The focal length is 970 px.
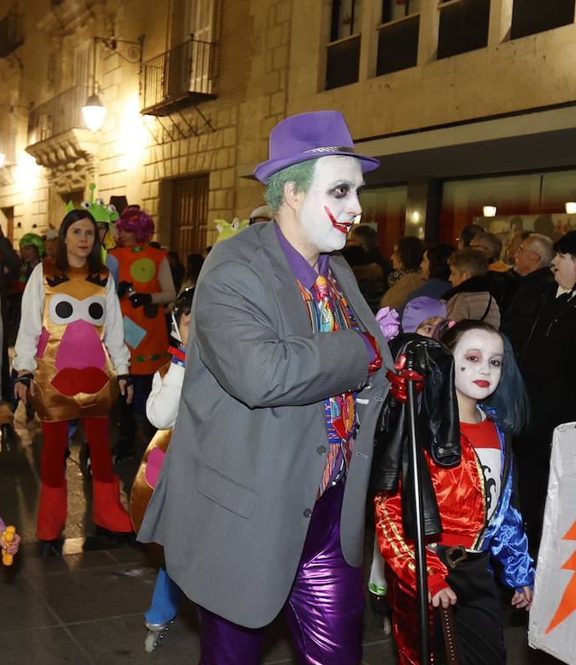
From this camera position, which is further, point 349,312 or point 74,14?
point 74,14

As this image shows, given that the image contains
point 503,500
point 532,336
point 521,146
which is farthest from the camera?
point 521,146

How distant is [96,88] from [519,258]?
1916 cm

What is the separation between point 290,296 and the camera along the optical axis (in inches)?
108

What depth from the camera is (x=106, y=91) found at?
2319cm

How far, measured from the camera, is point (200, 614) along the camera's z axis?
2869mm

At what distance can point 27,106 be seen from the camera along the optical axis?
30.8 metres

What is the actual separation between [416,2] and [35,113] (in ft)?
57.5

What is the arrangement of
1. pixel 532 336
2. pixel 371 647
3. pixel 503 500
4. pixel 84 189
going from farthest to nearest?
pixel 84 189
pixel 532 336
pixel 371 647
pixel 503 500

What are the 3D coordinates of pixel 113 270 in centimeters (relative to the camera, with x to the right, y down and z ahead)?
(-142, -50, 788)

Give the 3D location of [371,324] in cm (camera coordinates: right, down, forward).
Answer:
(26, -2, 302)

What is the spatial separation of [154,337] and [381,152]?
572 centimetres

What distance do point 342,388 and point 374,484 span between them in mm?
590

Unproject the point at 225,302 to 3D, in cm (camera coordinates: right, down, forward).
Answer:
(-17, -8, 262)

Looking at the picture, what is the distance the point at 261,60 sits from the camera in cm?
1666

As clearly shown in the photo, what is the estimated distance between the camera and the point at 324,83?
50.3ft

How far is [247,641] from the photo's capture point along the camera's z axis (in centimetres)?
277

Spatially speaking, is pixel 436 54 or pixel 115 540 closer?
pixel 115 540

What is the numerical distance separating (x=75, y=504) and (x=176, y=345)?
305 cm

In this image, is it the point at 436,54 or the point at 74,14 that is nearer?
the point at 436,54

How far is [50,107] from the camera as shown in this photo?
27.0 metres

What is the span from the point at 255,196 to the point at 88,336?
10.8 meters

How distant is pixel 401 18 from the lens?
45.7 ft
